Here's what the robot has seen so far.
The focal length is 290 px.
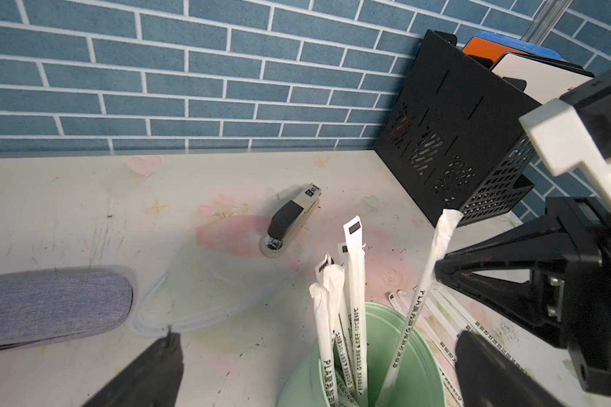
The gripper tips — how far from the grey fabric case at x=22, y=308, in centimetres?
Around 35.8cm
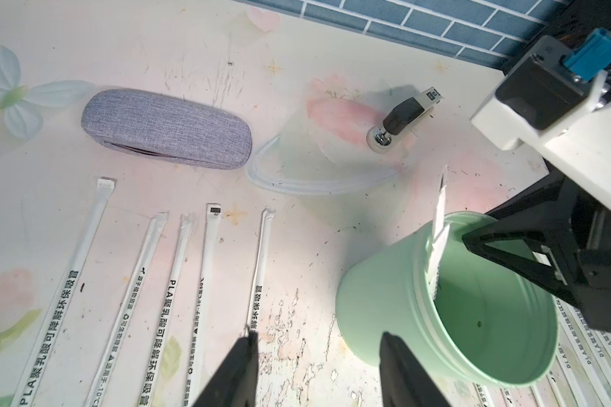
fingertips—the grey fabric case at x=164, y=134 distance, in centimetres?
Around 26.6cm
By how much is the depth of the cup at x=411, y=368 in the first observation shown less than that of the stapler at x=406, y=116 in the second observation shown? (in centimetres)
14.7cm
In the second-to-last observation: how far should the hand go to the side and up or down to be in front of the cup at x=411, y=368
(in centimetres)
Right: 7.5cm; down: 14.7cm
